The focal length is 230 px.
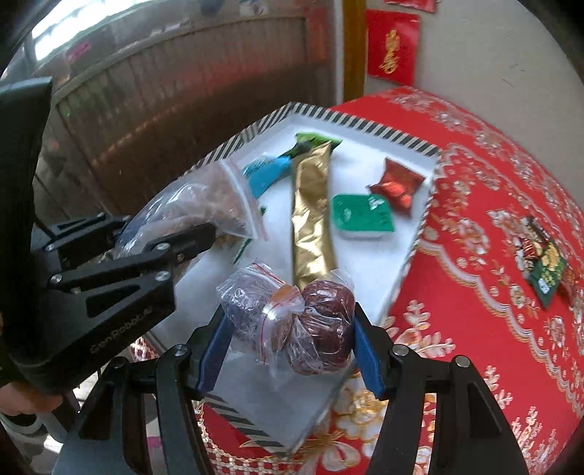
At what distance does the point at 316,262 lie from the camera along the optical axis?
0.154 m

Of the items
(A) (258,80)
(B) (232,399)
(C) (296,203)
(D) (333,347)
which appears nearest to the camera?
(D) (333,347)

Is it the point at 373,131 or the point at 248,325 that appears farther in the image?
the point at 373,131

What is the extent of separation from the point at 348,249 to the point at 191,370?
5.93 inches

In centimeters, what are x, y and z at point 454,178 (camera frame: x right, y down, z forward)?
(22.2, -9.1, 23.3)

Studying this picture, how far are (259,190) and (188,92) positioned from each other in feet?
1.071

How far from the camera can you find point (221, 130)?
1.490ft

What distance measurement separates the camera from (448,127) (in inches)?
12.61

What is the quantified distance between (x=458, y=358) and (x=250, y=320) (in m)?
0.091

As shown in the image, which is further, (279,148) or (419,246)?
(279,148)

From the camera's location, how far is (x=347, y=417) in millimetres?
115

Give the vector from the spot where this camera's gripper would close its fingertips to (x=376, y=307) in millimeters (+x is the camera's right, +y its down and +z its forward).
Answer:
(63, 9, 25)

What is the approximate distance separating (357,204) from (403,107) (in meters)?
0.359

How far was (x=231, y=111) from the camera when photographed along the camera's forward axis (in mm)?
440

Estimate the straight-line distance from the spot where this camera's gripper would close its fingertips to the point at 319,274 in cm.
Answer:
3.2

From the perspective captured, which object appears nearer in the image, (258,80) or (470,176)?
(470,176)

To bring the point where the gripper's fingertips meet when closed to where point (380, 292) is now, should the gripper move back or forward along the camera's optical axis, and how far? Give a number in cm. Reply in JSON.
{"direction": "forward", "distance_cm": 3.1}

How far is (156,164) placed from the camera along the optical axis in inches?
15.32

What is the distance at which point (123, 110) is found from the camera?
26.7 centimetres

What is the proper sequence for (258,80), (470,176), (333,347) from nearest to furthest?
(333,347), (470,176), (258,80)

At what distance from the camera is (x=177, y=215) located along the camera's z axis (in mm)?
128

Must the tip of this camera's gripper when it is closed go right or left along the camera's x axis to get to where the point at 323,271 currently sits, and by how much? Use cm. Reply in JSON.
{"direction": "right", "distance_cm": 2.2}

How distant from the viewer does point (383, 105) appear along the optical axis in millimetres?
365

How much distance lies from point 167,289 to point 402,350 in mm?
97

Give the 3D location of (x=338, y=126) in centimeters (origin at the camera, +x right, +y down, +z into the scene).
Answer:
(6.7, -16.3, 27.2)

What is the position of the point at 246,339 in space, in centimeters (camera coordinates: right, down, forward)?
(-2.1, 4.4, 10.0)

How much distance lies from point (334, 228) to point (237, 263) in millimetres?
89
